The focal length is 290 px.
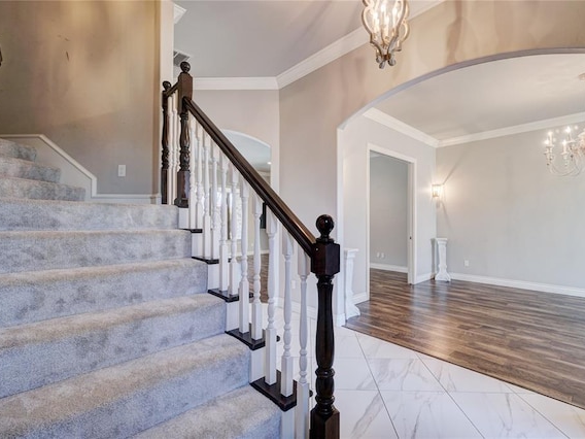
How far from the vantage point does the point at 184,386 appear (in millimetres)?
1221

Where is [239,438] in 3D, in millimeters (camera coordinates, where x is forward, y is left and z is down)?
(1115, 201, 834)

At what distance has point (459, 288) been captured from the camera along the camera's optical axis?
506 centimetres

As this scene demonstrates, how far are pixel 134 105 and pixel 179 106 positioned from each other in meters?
1.22

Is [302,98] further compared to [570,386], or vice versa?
[302,98]

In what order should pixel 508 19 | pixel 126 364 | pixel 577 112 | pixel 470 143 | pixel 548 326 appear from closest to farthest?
pixel 126 364 → pixel 508 19 → pixel 548 326 → pixel 577 112 → pixel 470 143

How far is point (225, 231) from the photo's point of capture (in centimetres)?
172

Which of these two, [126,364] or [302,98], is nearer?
[126,364]

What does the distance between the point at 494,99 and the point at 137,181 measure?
4679 mm

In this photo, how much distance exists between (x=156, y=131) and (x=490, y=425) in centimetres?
358

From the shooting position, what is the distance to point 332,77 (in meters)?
3.35

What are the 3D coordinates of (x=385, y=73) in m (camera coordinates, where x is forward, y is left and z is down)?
(2.74, -0.88, -1.38)

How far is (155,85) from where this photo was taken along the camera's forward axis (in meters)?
3.00

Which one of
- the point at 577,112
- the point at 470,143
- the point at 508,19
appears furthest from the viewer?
the point at 470,143

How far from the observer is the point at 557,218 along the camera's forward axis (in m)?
4.69

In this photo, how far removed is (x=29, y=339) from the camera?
1.09 meters

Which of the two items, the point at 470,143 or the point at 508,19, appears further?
the point at 470,143

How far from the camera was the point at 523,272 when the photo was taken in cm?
500

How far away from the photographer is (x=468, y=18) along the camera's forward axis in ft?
7.13

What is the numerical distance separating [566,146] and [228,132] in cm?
458

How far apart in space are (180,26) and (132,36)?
1.59ft

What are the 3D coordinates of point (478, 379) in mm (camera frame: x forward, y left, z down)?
(2142, -1386, 1193)

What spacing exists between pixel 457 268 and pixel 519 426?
179 inches
